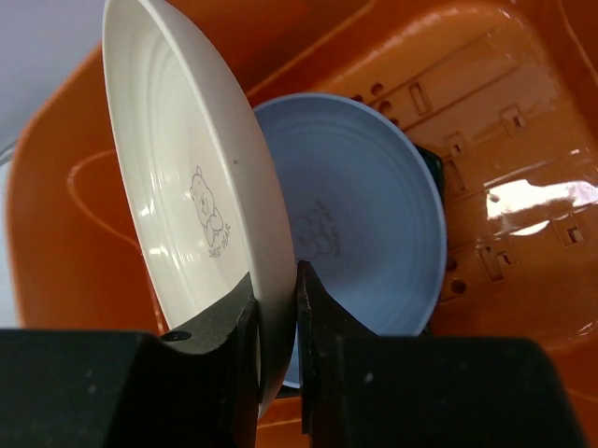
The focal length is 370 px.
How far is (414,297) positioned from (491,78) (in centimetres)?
15.5

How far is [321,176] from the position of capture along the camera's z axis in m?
0.238

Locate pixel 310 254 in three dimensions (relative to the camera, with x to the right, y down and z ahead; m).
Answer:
(0.007, 0.016, 0.243)

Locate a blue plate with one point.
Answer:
[364, 224]

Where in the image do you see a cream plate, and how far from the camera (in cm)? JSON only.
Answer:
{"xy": [187, 187], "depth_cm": 21.4}

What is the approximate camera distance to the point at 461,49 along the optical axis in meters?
0.251

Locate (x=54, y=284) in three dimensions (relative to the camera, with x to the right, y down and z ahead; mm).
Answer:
(-188, 42, 279)

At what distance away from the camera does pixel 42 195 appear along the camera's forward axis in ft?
0.939

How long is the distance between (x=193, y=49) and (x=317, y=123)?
0.124 meters

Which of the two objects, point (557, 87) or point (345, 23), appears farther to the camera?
point (345, 23)

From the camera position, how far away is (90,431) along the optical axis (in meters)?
0.029

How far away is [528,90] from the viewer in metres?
0.229

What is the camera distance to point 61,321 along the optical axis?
0.274 m

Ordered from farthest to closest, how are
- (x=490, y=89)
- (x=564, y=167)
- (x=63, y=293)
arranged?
(x=63, y=293)
(x=490, y=89)
(x=564, y=167)

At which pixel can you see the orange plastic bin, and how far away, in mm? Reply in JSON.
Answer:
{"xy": [523, 140], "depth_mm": 230}

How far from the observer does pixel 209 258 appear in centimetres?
21.2

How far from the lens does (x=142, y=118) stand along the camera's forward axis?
22.1cm

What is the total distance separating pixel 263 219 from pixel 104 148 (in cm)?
25.4

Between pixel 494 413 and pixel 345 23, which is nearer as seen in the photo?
pixel 494 413

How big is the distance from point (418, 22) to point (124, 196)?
0.286 m
